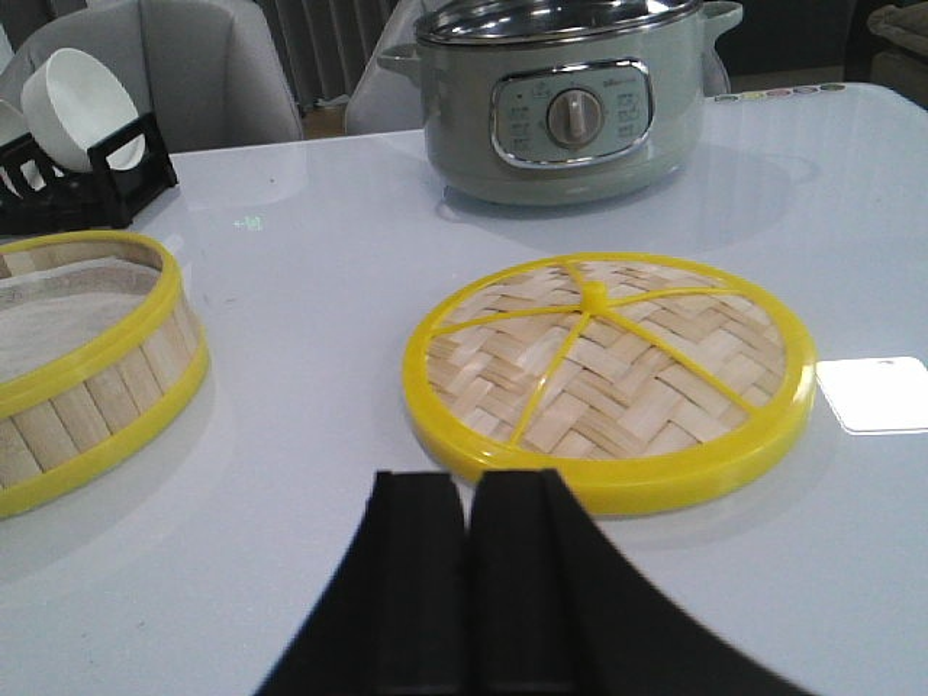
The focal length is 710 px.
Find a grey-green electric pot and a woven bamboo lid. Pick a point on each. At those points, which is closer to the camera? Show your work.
Grey-green electric pot: pixel (558, 102), depth ≈ 51.7 cm
Woven bamboo lid: pixel (653, 377), depth ≈ 34.1 cm
Depths: 34.1 < 51.7
Answer: woven bamboo lid
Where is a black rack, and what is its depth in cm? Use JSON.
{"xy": [105, 196], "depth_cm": 67.2}
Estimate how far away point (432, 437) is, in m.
0.35
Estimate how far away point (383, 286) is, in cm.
52.4
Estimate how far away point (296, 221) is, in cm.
65.1
